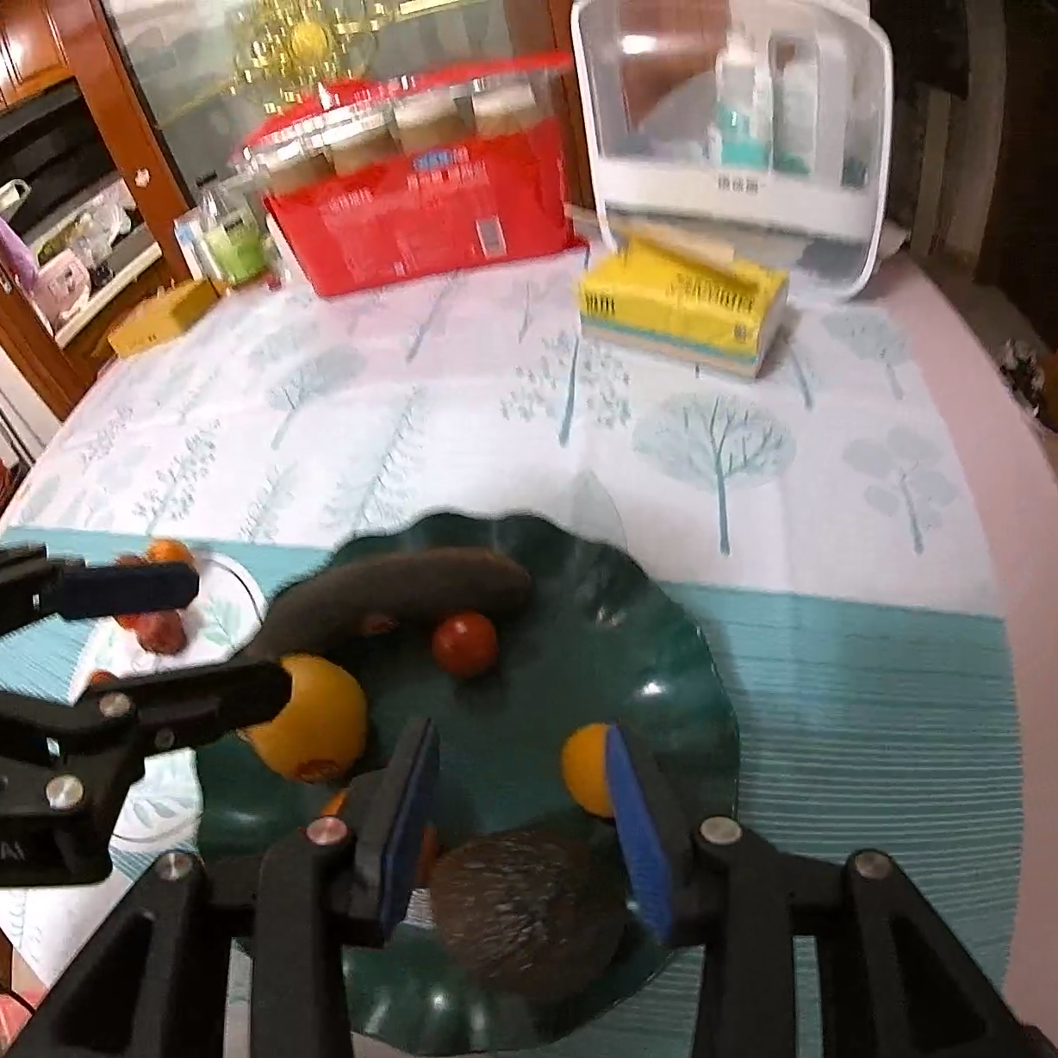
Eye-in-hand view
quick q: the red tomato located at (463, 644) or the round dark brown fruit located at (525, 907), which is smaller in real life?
The red tomato
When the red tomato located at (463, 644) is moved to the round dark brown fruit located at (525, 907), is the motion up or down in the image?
Down
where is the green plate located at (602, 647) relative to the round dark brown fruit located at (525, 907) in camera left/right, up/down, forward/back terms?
1.3 in to the right / 2.7 in up / 3.5 in forward
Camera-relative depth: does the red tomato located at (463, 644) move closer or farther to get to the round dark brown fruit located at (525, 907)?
Closer
